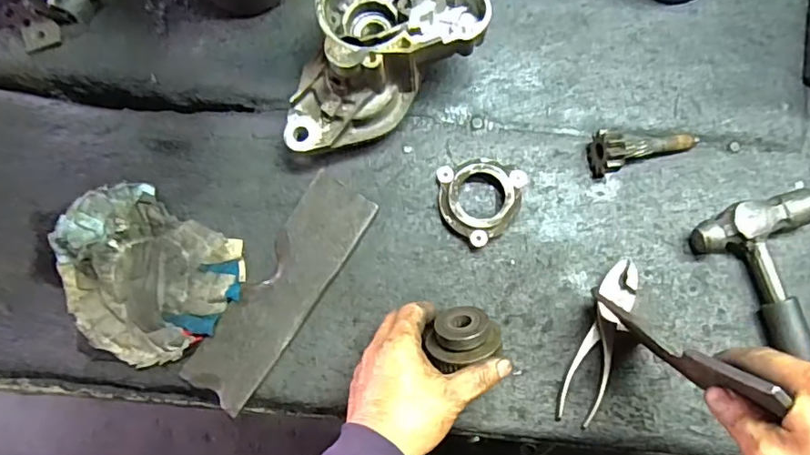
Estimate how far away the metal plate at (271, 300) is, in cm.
51.7
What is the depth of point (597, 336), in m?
0.491
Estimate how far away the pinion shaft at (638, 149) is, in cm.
50.9
